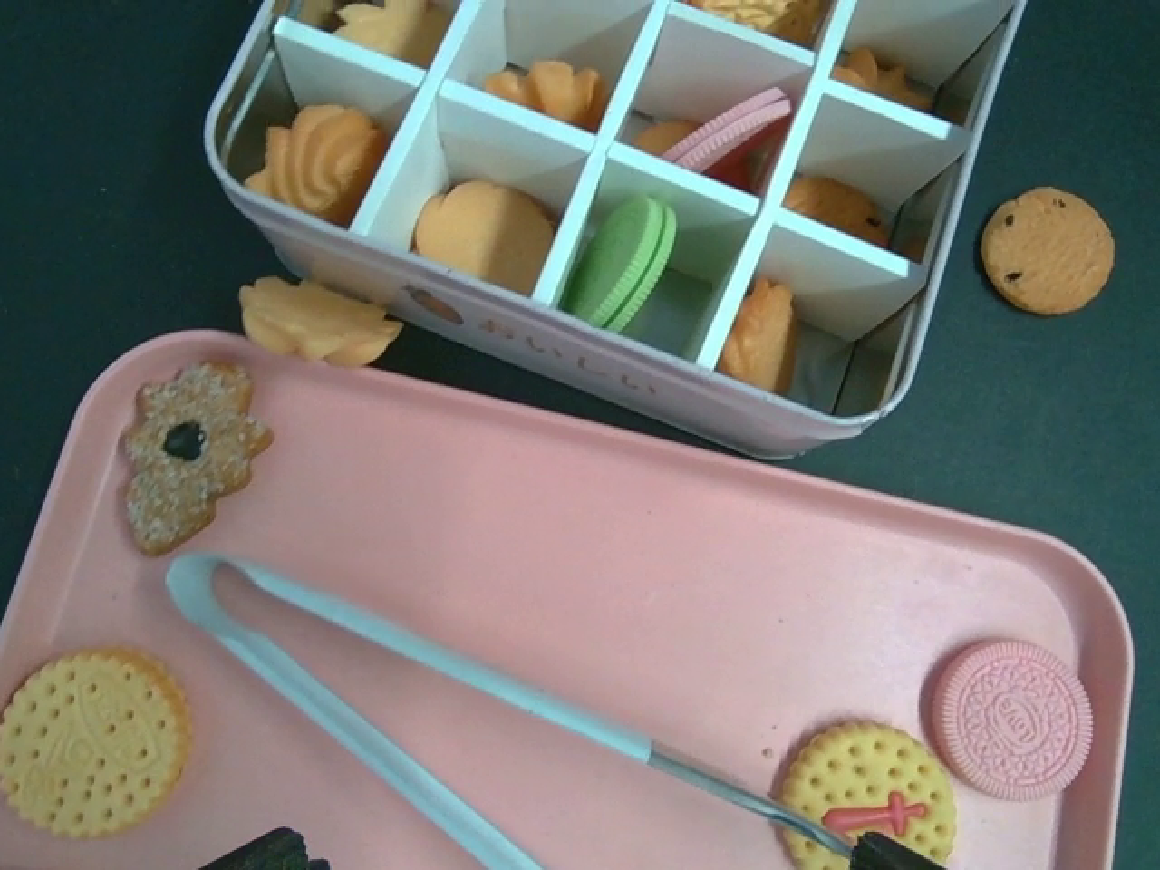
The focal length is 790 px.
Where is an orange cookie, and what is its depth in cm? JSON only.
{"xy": [1044, 249], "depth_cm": 24.9}
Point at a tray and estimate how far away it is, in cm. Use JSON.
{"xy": [734, 599], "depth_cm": 22.9}
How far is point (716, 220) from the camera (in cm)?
20.0
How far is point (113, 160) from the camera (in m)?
0.238
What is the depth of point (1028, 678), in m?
0.225
